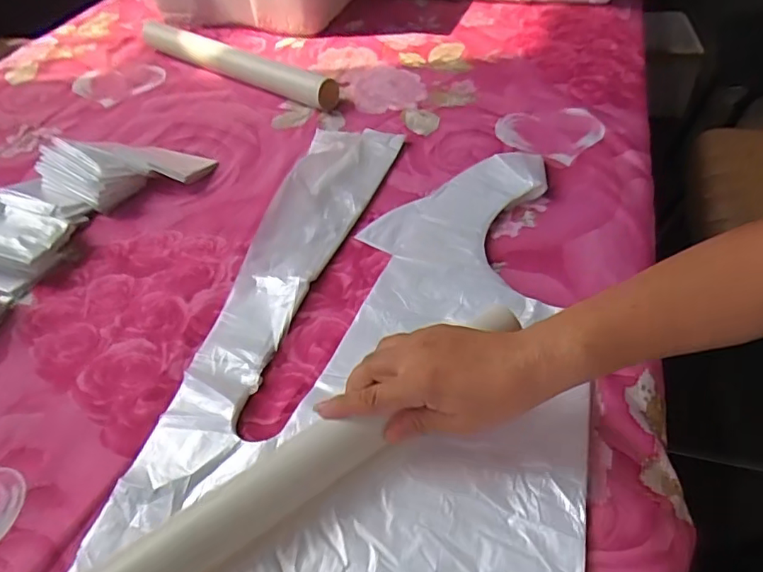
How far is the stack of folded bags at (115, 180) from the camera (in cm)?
58.3
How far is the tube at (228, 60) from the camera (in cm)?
73.5
